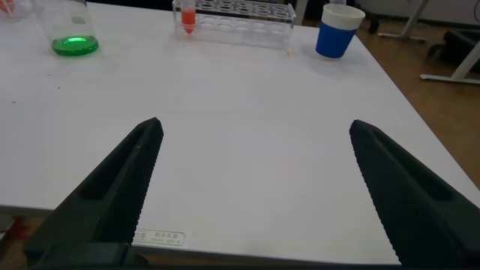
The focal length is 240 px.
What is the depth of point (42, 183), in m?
0.243
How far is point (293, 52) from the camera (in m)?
0.512
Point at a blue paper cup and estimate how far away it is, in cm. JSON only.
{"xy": [342, 17], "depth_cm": 43.4}
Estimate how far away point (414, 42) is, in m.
2.609
